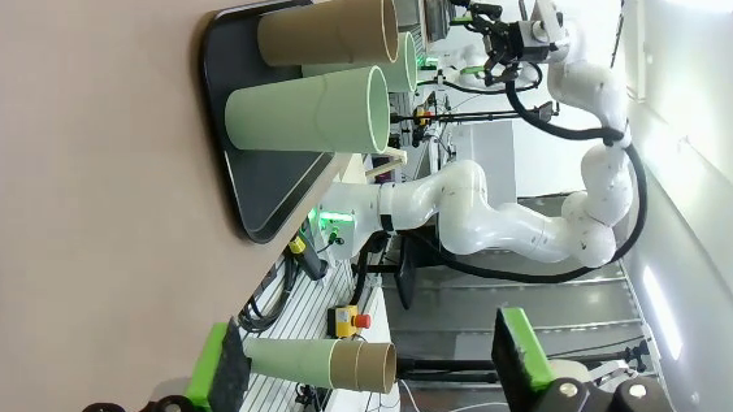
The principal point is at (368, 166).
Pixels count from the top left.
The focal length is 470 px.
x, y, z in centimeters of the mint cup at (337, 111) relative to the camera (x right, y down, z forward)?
[-3.1, -4.8, 41.6]

